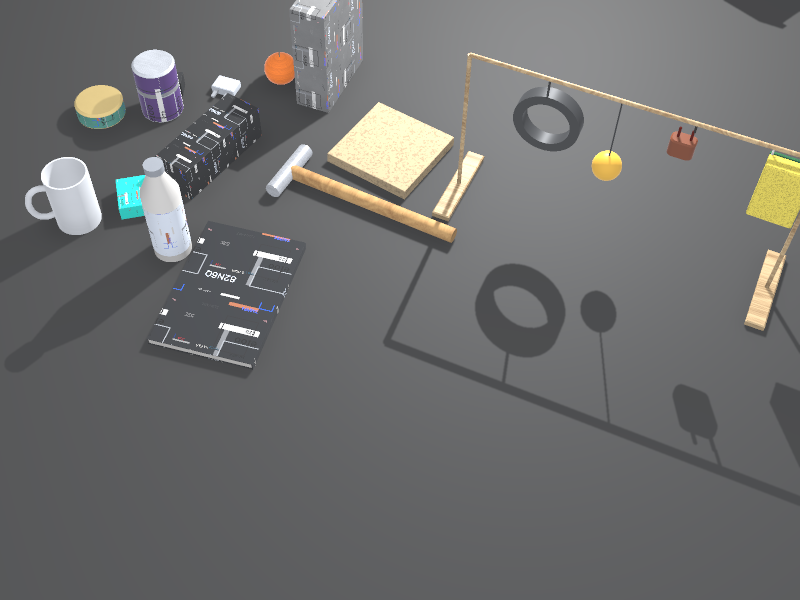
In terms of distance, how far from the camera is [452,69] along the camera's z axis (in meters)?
1.979

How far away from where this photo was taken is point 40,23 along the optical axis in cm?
204.3

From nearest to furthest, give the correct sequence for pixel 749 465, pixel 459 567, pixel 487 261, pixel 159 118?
pixel 459 567
pixel 749 465
pixel 487 261
pixel 159 118

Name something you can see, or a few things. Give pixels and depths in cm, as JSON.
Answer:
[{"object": "box", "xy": [211, 144], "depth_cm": 175.5}, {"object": "mug", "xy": [69, 202], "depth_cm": 165.5}]

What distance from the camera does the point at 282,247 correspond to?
1689 mm

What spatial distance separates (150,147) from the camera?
6.042 ft

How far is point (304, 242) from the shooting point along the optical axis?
5.566ft

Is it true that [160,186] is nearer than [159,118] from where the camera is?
Yes

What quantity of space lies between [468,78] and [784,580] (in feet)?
2.758

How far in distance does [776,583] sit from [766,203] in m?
0.526

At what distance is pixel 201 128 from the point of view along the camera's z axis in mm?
1778

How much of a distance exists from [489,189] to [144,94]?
0.623 m

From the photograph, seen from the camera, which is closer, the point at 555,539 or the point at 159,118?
the point at 555,539

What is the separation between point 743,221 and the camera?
175.7cm

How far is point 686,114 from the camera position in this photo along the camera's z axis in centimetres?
191.4

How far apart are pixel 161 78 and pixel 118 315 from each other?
17.46 inches

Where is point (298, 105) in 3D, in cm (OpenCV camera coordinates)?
(-18.5, -35.5, 191.3)

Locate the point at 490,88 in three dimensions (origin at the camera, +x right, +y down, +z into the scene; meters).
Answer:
(0.168, -0.393, 1.948)
